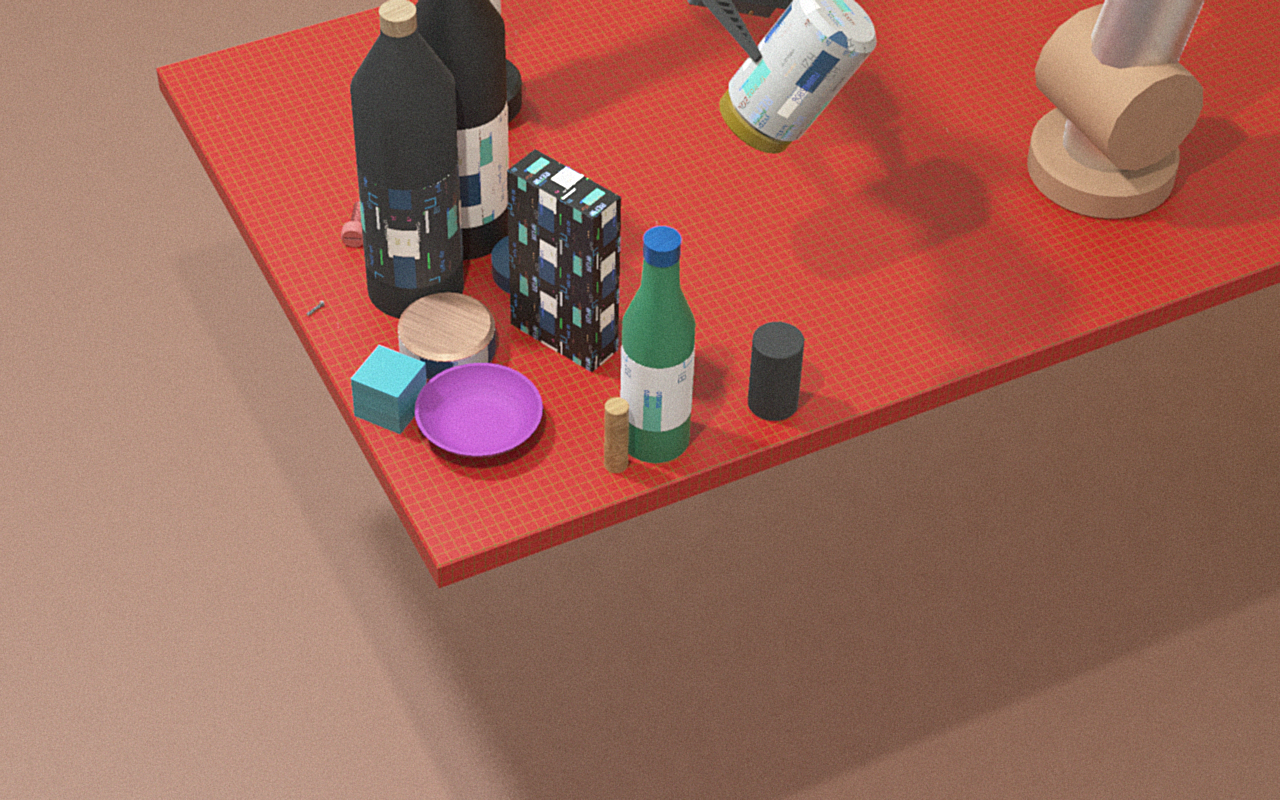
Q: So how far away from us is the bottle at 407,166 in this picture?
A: Estimated at 1.97 m.
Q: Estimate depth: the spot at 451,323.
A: Roughly 2.05 m from the viewpoint.
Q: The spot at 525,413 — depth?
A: 2.02 m.
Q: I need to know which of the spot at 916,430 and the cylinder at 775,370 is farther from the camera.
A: The spot at 916,430 is farther.
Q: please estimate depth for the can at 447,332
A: It's 2.05 m away.
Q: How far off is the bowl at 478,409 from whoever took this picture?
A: Somewhere near 2.03 m.
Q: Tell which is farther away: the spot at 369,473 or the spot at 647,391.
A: The spot at 369,473 sits farther back.
